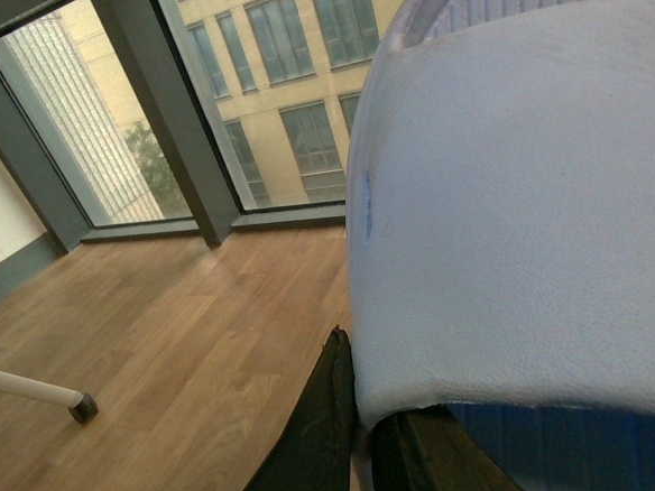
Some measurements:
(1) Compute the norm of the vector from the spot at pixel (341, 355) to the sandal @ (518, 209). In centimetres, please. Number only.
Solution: 3.8
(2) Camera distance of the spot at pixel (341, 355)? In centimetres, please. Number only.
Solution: 7.9
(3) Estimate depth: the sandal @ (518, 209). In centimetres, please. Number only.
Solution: 6.9
